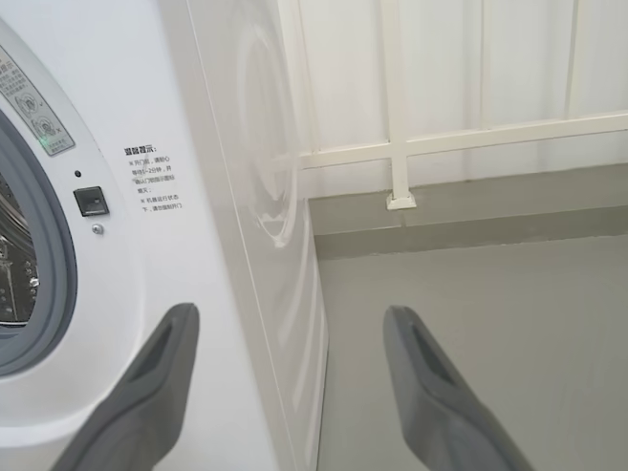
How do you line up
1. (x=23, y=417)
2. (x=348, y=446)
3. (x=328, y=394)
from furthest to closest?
(x=328, y=394) → (x=348, y=446) → (x=23, y=417)

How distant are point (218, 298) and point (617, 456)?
586 mm

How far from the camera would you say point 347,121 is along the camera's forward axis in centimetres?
127.5

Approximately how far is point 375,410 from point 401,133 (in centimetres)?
73.9

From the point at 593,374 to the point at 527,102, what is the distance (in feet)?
2.387

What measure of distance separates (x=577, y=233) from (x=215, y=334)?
1043 millimetres

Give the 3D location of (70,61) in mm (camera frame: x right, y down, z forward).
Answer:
(-153, -109, 292)

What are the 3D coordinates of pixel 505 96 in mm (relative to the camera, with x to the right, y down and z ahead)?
(465, -340, 1224)

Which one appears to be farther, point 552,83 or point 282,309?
point 552,83

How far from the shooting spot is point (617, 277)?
0.974 m

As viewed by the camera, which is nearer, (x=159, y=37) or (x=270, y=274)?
(x=159, y=37)

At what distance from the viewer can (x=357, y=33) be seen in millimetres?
1188

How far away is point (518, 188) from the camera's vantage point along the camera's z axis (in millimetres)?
1297

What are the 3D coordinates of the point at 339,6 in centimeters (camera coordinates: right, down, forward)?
(5.7, -54.0, 116.8)

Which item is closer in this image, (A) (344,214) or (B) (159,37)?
(B) (159,37)

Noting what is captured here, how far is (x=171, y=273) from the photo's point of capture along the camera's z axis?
13.77 inches

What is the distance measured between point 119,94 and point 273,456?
1.114 feet

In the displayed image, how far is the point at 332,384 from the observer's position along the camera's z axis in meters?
0.805

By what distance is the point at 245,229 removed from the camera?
0.401m

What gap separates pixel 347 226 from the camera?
4.064 feet

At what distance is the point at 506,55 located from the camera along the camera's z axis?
1.185m

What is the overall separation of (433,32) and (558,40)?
0.284 meters

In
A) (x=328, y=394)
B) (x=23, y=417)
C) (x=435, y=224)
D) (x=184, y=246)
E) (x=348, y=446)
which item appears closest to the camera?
(x=184, y=246)
